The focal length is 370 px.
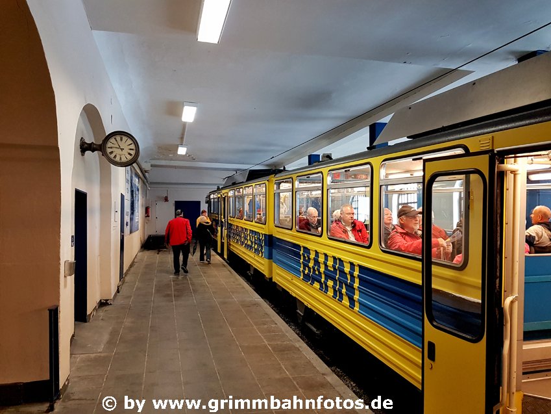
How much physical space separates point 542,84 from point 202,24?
2819mm

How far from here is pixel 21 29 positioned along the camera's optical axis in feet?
7.66

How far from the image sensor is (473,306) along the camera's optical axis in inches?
86.2

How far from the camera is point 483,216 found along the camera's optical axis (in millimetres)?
2089

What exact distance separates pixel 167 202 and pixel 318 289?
54.1ft

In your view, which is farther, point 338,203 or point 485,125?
point 338,203

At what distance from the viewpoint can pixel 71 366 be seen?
373 cm

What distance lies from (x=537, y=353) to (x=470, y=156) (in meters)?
1.94

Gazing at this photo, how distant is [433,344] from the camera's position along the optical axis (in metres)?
2.45

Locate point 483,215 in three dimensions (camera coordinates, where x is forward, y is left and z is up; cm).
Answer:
(209, -118, -5)

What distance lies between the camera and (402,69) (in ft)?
17.2

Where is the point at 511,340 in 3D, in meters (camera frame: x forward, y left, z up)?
(2.27, -1.45, -0.82)

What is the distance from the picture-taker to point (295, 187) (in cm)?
560

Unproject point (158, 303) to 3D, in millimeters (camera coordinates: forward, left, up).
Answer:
(6283, 1995, -1643)

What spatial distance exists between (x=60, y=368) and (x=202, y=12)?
3.30 m

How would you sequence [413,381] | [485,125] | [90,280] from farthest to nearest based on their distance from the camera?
[90,280] > [413,381] > [485,125]

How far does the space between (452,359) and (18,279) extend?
3238 millimetres

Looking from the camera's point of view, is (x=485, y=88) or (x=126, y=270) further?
(x=126, y=270)

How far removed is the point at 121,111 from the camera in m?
7.00

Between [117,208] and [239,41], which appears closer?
[239,41]

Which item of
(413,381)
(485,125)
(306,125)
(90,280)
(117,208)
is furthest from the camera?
(306,125)

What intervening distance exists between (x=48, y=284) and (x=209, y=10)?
8.83 ft

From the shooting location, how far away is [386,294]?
10.6ft
